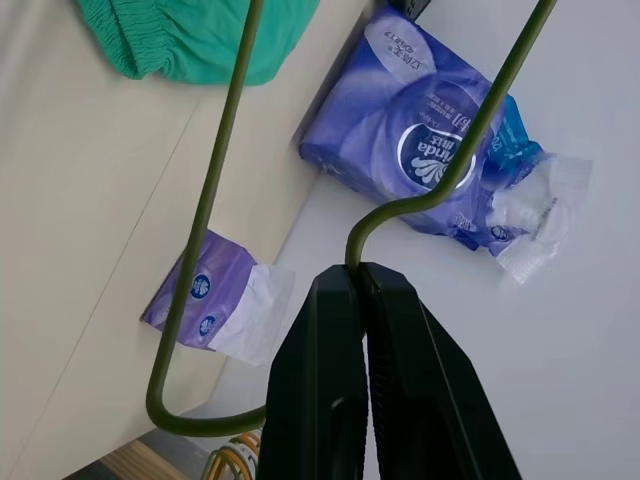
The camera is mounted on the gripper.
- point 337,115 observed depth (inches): 21.8
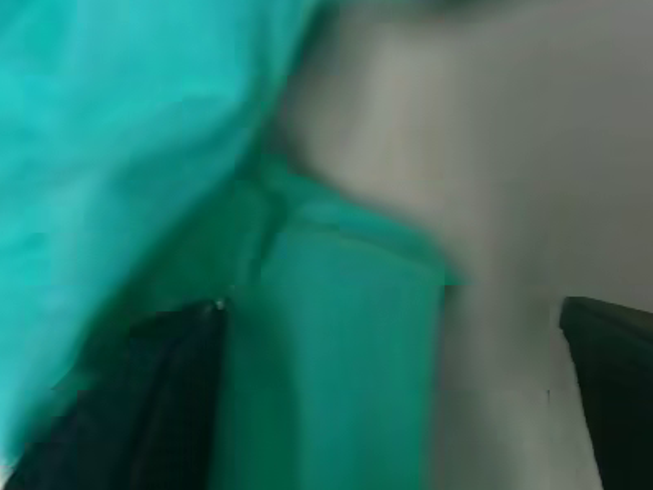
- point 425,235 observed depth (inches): 4.0
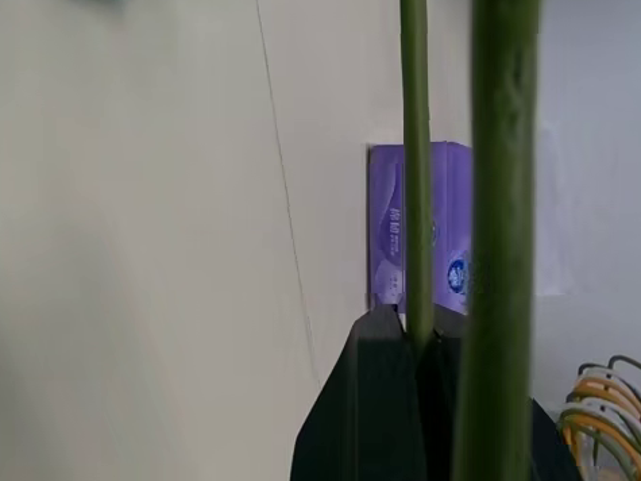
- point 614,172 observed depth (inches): 22.5
